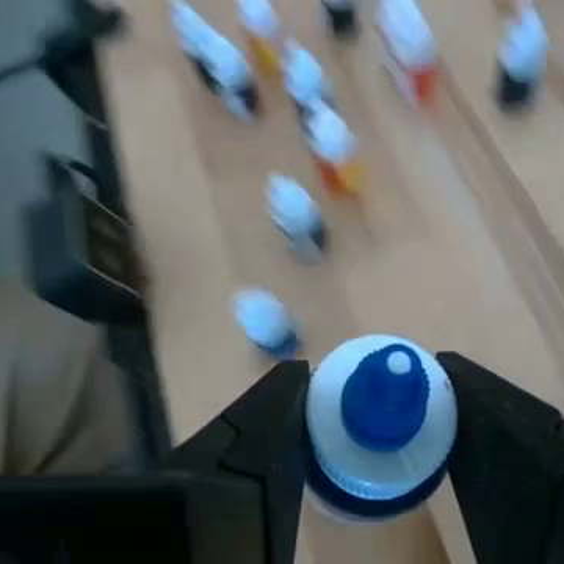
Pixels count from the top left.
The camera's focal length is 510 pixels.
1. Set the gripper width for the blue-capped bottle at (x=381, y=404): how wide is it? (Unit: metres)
About 0.026 metres.
